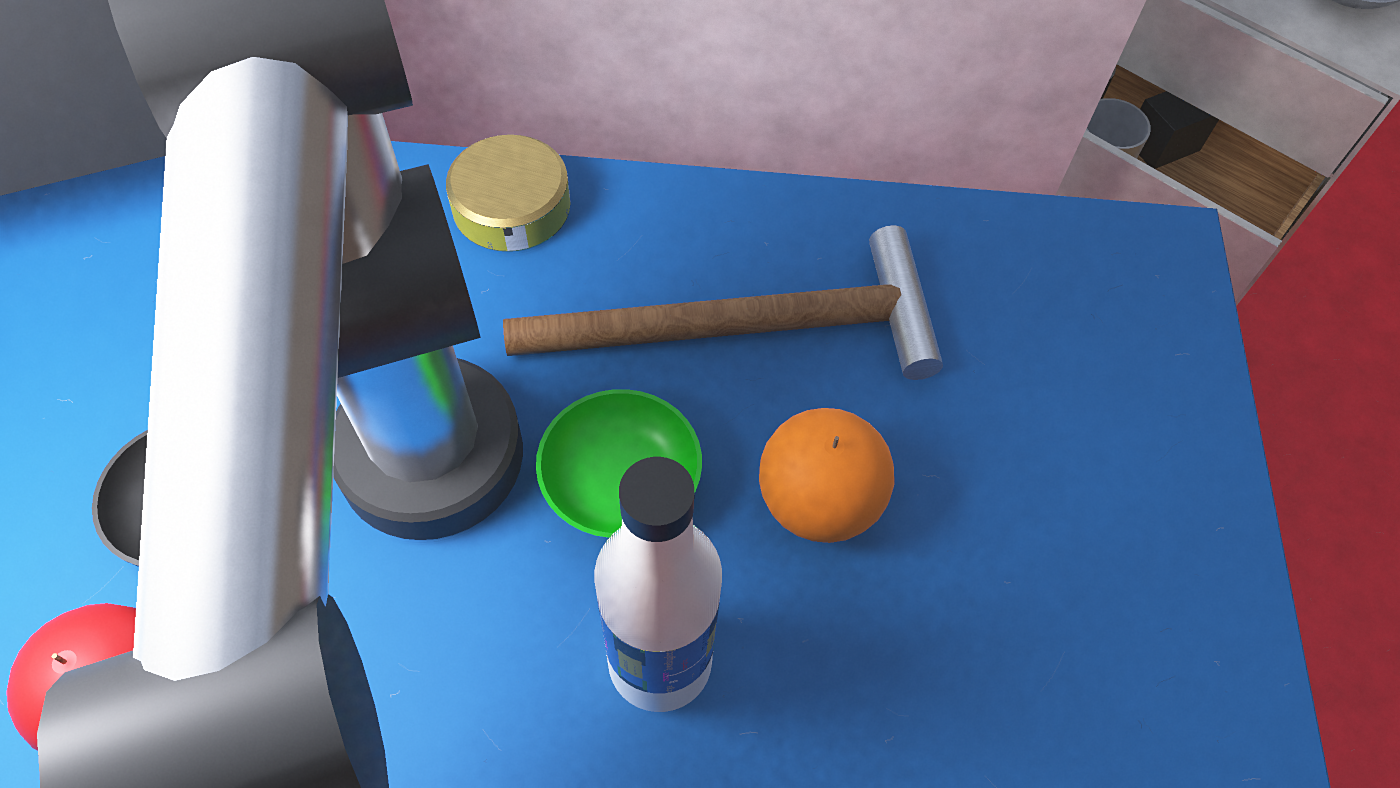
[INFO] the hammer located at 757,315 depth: 72.6 cm
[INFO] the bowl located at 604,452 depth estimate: 69.4 cm
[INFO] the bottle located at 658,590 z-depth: 47.7 cm
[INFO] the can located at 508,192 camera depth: 75.8 cm
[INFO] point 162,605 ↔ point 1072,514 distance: 51.8 cm
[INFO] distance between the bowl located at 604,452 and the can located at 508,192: 20.1 cm
